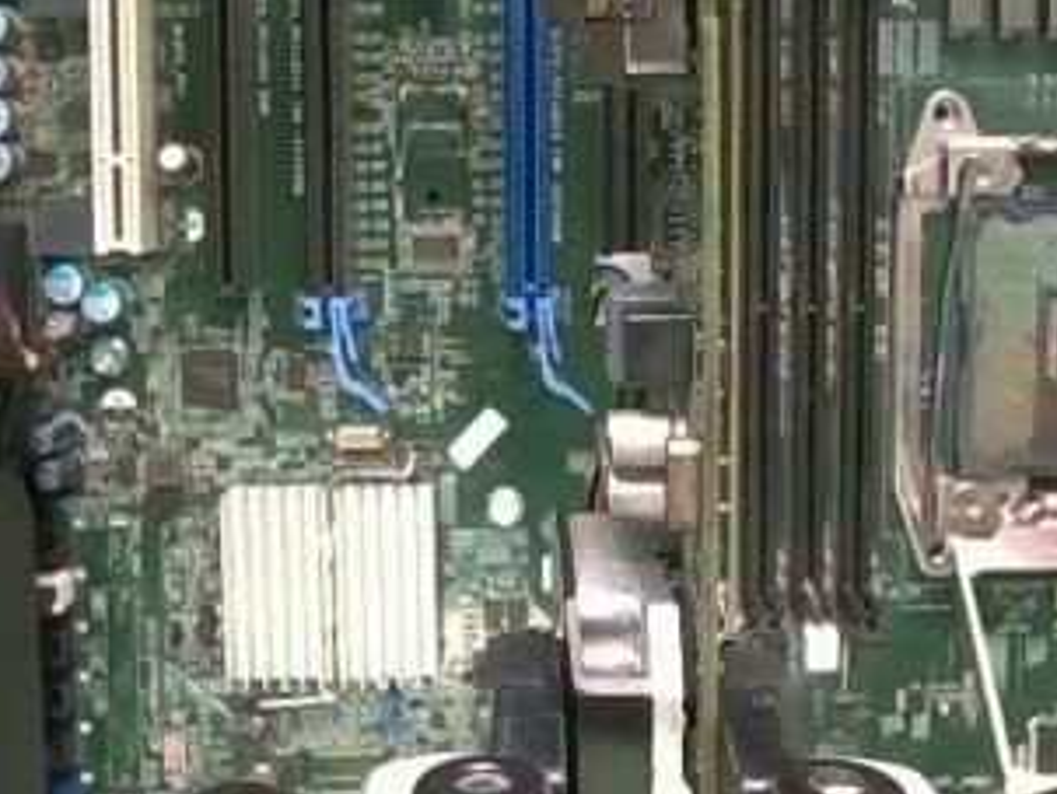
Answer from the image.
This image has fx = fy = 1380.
Scanning the image left to right, which of the silver heatsink or the gpu would the arm reach last? Answer: the gpu
In image coordinates where x increases rightward, what sign, positive or negative, does the horizontal displacement from the gpu to the silver heatsink have? Answer: negative
